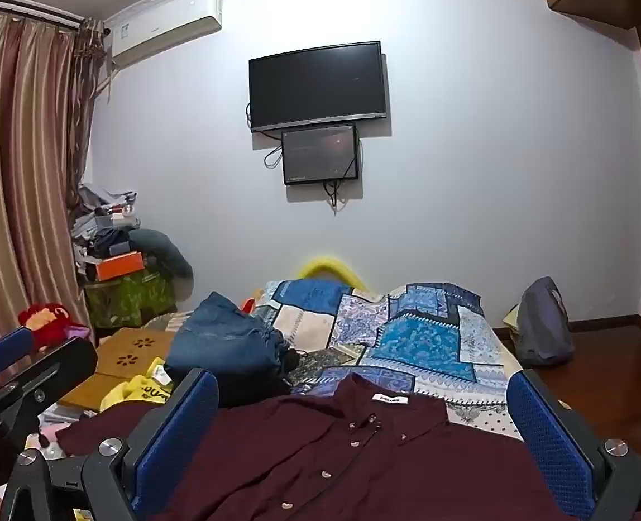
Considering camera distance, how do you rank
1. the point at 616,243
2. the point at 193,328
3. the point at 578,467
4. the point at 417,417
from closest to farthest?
the point at 578,467
the point at 417,417
the point at 193,328
the point at 616,243

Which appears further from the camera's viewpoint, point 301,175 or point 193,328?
point 301,175

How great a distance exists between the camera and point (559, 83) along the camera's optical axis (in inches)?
55.04

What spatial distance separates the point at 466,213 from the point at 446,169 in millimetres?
255

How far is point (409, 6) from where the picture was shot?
1468 mm

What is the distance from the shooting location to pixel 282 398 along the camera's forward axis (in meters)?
0.594

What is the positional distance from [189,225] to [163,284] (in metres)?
0.390

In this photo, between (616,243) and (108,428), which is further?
(616,243)

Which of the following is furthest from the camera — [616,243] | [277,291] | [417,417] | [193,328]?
[616,243]

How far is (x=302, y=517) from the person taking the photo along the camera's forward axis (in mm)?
285

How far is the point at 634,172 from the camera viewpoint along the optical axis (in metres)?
1.390

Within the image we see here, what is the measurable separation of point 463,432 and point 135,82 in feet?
8.188

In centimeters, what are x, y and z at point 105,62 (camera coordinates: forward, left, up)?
(181.3, 159.5, 142.1)

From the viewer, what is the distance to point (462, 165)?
5.335 ft

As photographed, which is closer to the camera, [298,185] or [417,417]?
[417,417]

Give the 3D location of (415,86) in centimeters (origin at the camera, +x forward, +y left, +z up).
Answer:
(157.7, -46.9, 91.1)

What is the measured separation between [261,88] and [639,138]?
229.5 cm

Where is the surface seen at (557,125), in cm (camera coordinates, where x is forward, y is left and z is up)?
(146.0, -127.7, 77.2)

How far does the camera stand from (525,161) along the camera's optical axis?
1547 mm

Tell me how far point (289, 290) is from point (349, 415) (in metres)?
0.611

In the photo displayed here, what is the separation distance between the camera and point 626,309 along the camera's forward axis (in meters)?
1.574

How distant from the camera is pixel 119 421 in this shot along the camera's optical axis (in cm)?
57.5

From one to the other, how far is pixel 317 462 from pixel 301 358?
401 mm
